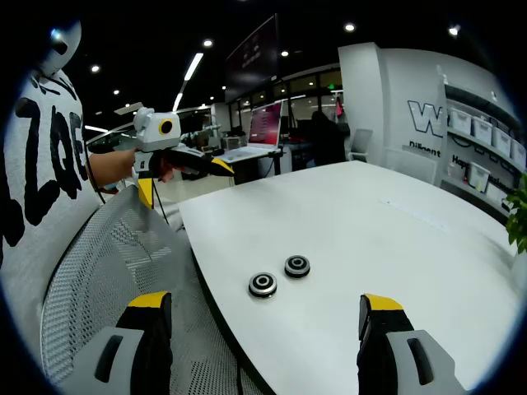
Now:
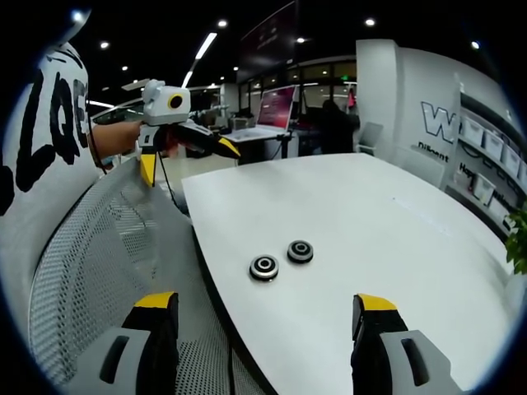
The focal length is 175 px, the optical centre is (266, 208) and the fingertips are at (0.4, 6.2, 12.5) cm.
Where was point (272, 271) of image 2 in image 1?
[270, 287]
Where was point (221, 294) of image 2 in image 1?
[221, 310]
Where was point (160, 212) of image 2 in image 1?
[159, 237]
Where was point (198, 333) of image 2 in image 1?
[206, 351]
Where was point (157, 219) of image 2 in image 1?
[157, 244]
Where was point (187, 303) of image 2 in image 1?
[192, 322]
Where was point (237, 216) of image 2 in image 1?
[234, 236]
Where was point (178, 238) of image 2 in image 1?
[178, 261]
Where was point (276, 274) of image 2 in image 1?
[274, 290]
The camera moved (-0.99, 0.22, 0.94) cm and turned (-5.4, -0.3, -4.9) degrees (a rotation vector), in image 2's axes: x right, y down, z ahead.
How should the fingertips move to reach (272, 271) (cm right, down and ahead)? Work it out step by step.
In image 1: (270, 287)
Lens distortion: small
Without the rotation = (270, 287) rotated by (5.4, 0.3, 4.9) degrees = (265, 268)
Parallax in x = 265 - 272 = -7 px, too small to triangulate
Estimated depth ~ 23.9 cm
Right of the camera ~ 0.9 cm
Down from the camera ~ 9.1 cm
Offset = (right, down, depth) - fingertips = (0.9, 9.1, 23.9) - (0.4, 6.2, 12.5) = (0.5, 2.9, 11.4) cm
Between the fingers? no
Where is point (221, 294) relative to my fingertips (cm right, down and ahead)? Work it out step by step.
In image 1: (221, 310)
Lens distortion: too large to triangulate
Estimated depth ~ 22.0 cm
Right of the camera ~ -6.4 cm
Down from the camera ~ 12.1 cm
Offset = (right, down, depth) - fingertips = (-6.4, 12.1, 22.0) - (0.4, 6.2, 12.5) = (-6.8, 5.9, 9.5) cm
Between the fingers? no
